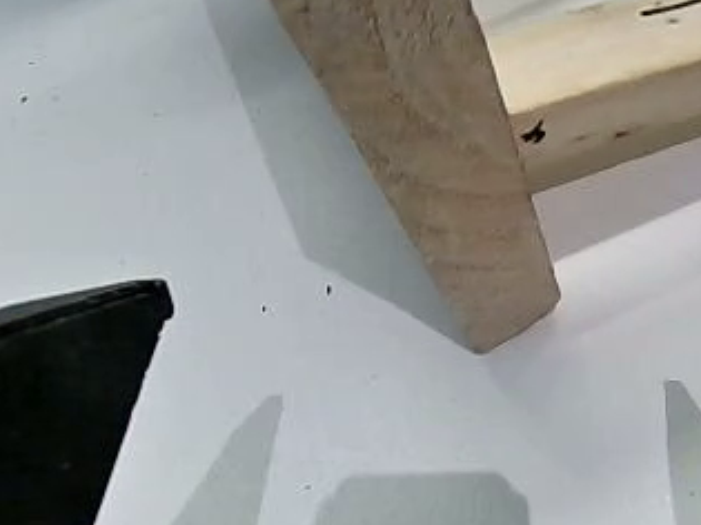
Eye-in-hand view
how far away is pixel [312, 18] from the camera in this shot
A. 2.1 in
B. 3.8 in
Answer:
B.
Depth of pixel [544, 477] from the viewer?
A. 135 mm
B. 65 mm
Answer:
A.
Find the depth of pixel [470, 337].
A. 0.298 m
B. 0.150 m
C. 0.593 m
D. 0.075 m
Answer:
B.
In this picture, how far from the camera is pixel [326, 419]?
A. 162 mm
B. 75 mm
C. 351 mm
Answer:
A.
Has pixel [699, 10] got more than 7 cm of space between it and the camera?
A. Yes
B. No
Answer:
A.
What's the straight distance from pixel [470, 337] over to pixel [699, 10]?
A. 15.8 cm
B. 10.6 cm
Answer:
B.
